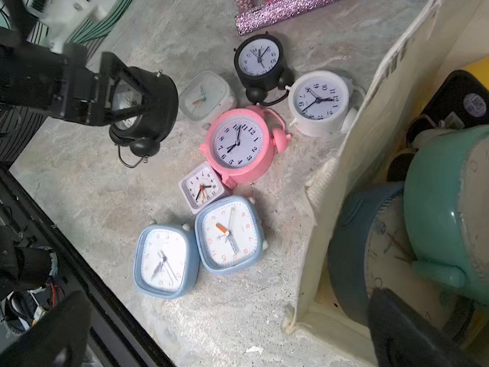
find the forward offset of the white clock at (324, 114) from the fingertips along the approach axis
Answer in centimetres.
32.8
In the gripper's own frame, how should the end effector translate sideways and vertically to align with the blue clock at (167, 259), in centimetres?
8.4 to the left / 23.7 down
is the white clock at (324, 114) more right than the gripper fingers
Yes
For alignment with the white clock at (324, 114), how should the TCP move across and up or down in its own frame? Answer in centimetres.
14.4 to the right / 6.1 down
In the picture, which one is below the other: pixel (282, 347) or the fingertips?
Pixel (282, 347)
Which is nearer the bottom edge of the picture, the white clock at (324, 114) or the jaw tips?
The jaw tips
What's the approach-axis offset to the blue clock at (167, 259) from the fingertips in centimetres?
23.5
